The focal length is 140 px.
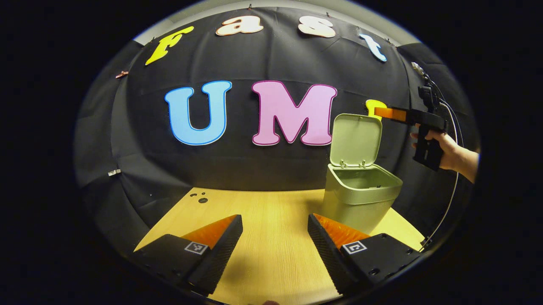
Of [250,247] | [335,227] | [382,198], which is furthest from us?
[250,247]

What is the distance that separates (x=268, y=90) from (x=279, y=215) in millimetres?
590

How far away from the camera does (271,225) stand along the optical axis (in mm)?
480

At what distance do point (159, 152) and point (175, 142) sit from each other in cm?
14.3

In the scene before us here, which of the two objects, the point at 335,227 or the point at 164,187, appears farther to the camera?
the point at 164,187

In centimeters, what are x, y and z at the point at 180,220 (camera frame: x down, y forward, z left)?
(32.3, 44.8, 41.2)

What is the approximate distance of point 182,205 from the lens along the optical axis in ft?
1.843

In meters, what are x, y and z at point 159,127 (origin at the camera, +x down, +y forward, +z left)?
(-0.166, 0.478, 0.551)

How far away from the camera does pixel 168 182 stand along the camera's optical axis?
0.626 metres

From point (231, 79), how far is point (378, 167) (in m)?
0.667

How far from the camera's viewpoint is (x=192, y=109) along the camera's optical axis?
473mm

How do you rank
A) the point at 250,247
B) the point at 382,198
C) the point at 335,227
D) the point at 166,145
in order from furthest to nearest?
the point at 166,145
the point at 250,247
the point at 382,198
the point at 335,227

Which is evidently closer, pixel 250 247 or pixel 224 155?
pixel 250 247

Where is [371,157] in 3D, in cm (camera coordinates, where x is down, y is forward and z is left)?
(0.1, 41.0, -37.3)

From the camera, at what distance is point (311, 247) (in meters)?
0.349

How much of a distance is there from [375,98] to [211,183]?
1.014 m

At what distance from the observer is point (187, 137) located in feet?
1.703

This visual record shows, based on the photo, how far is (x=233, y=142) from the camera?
1.849ft

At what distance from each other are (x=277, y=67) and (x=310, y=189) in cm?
71.2

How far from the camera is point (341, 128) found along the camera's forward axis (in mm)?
395

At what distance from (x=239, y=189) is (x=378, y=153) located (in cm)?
82.1

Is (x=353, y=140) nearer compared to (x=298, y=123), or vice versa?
(x=353, y=140)

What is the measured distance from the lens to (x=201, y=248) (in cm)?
6.2
